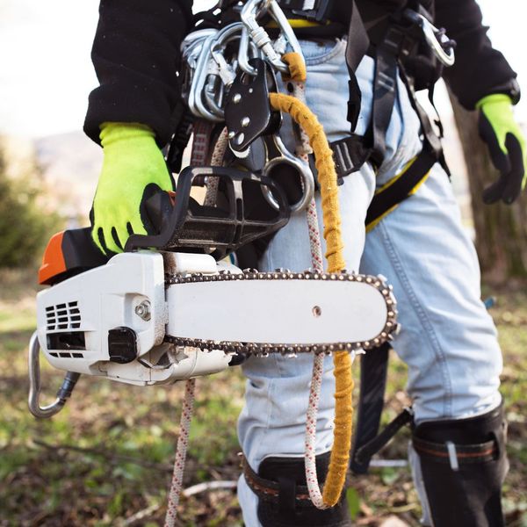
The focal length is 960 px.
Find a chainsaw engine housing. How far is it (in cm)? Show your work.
Location: (121, 321)
Edge pixels: (37, 314), (230, 357)
Size in the image = sqrt((230 - 37)**2 + (357 - 314)**2) = 198 px
Physical size ~ 26.7 cm
Distance = focal length * physical size / size in the image = 960 * 26.7 / 198 = 129.5 cm
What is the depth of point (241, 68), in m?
1.335
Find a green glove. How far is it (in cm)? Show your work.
Location: (125, 183)
Edge pixels: (110, 250), (139, 124)
Size in the image = sqrt((139 - 110)**2 + (250 - 124)**2) = 129 px
Physical size ~ 18.0 cm
Distance = focal length * physical size / size in the image = 960 * 18.0 / 129 = 134.0 cm
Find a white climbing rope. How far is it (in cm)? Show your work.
Location: (317, 357)
Edge pixels: (303, 83), (321, 508)
Size in the image = sqrt((321 - 303)**2 + (508 - 83)**2) = 425 px
Physical size ~ 56.1 cm
Distance = focal length * physical size / size in the image = 960 * 56.1 / 425 = 126.7 cm
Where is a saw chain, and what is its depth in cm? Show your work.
Location: (287, 346)
Edge pixels: (166, 335), (396, 313)
Size in the image = sqrt((396 - 166)**2 + (335 - 313)**2) = 231 px
Physical size ~ 28.5 cm
Distance = focal length * physical size / size in the image = 960 * 28.5 / 231 = 118.4 cm
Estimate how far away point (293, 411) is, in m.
1.353
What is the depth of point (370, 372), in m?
1.757
